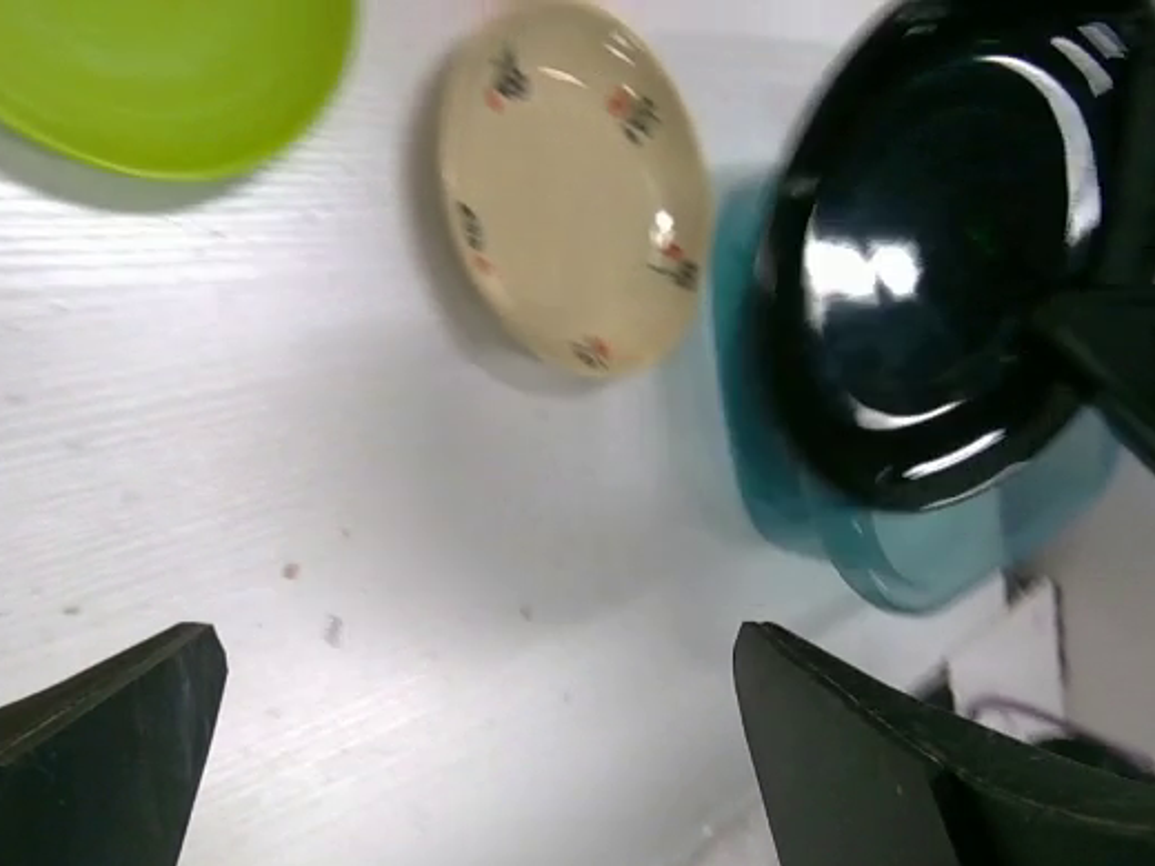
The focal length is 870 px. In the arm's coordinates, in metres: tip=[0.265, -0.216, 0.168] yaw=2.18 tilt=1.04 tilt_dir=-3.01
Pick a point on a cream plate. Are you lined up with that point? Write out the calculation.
Cream plate: pixel (569, 145)
Spot straight below the gripper: (180, 593)
Offset right in the image ≈ 0.162 m
Offset up in the image ≈ 0.181 m
Image right, in the arm's axes = (cos(yaw), sin(yaw)) = (cos(2.18), sin(2.18)) = (-0.572, 0.820)
Image up, in the arm's axes = (-sin(yaw), cos(yaw)) = (-0.820, -0.572)
Move = offset right × image right + offset up × image up = 0.162 × (-0.572, 0.820) + 0.181 × (-0.820, -0.572) = (-0.241, 0.029) m
New position = tip + move = (0.265, -0.216) + (-0.241, 0.029) = (0.024, -0.187) m
Length of the move = √((-0.241)² + 0.029²) = 0.243 m
Lined up (within 0.02 m)? 0.243 ≥ 0.02, so no
